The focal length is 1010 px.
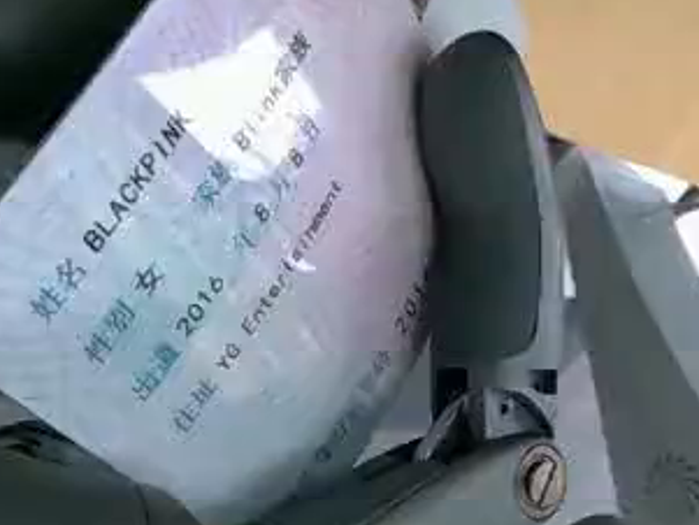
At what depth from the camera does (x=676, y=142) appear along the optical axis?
358 millimetres

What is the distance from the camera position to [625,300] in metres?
1.344

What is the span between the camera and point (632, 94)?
33.0 centimetres

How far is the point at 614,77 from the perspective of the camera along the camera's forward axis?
32.1 cm

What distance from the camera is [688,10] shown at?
0.310 m

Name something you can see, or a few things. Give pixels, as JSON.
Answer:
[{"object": "card", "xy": [226, 219]}]
